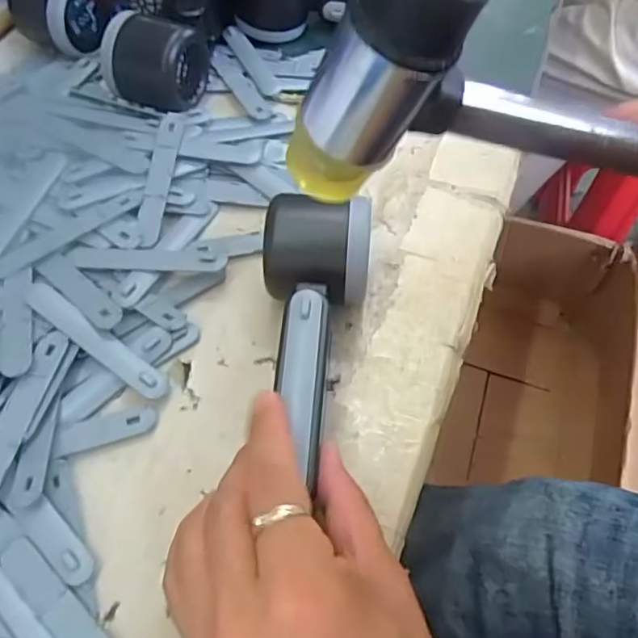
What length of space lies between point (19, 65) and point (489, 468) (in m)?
0.88

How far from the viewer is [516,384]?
105.6 centimetres

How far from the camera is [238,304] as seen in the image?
0.33 m

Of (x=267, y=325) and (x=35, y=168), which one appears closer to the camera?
(x=267, y=325)

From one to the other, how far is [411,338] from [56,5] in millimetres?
349

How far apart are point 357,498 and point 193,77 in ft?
0.99

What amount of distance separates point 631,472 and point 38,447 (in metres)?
0.76

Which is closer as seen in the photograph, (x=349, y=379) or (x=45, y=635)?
(x=45, y=635)

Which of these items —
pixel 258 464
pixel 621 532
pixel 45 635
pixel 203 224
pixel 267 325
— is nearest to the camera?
pixel 258 464

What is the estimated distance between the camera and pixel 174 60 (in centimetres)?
38.6

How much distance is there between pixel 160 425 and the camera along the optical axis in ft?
0.97

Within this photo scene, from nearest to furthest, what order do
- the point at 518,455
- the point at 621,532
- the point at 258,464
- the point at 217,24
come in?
the point at 258,464 → the point at 621,532 → the point at 217,24 → the point at 518,455

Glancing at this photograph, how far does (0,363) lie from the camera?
289 mm

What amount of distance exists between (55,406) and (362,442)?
0.15m

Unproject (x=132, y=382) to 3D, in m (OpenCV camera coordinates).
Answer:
(-0.096, 0.033, 0.298)

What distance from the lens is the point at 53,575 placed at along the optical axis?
255mm

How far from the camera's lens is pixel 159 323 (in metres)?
0.32

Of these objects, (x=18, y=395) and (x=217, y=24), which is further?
(x=217, y=24)

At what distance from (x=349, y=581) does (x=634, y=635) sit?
10.80 inches

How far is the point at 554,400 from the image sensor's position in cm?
103.7

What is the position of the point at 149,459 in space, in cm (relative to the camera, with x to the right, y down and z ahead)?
(-8.5, 7.0, 28.8)

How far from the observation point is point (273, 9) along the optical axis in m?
0.43

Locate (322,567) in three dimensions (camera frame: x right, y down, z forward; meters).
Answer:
(0.001, 0.082, 0.191)
